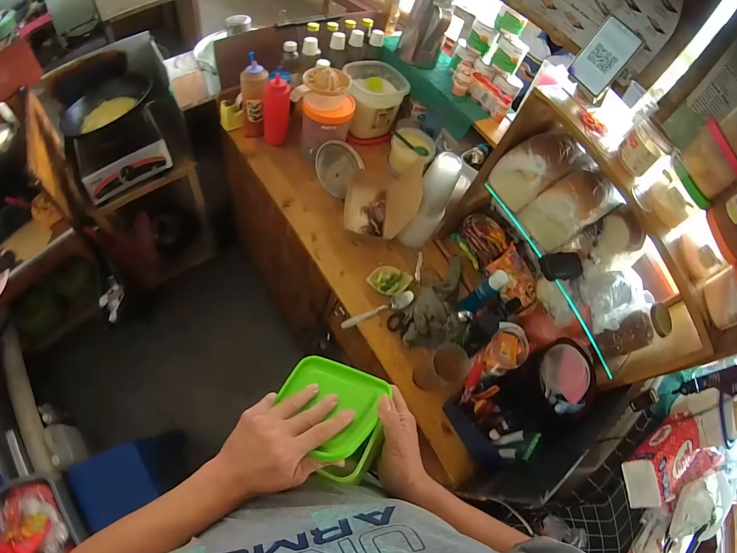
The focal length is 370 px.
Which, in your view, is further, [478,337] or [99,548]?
[478,337]

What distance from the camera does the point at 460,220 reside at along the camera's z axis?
0.84m

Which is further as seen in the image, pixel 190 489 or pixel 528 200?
pixel 528 200

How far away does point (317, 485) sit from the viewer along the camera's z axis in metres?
0.35

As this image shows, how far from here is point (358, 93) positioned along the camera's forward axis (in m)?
0.88

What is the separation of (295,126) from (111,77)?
64.7 cm

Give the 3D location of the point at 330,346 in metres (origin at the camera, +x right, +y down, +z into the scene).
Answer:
(-0.101, 0.188, 0.984)

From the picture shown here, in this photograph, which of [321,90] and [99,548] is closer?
[99,548]

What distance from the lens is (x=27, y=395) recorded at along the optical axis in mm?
925

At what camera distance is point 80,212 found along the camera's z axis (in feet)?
2.78

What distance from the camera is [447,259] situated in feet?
2.93

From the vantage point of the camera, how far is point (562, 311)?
665 millimetres

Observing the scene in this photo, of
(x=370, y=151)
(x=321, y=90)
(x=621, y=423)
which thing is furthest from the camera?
(x=370, y=151)

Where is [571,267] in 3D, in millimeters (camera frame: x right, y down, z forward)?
(398, -27, 642)

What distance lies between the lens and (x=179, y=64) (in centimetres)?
117.6

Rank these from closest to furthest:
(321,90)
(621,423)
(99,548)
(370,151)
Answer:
(99,548) < (621,423) < (321,90) < (370,151)

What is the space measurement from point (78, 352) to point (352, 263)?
126.4 centimetres

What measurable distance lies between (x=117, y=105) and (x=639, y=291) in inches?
57.54

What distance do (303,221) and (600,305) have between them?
68.6 centimetres

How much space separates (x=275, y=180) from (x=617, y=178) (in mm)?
758

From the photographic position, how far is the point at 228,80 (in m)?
0.85

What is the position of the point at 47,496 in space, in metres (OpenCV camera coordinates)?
(-0.866, 0.591, 0.582)

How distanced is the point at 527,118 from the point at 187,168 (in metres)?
0.97
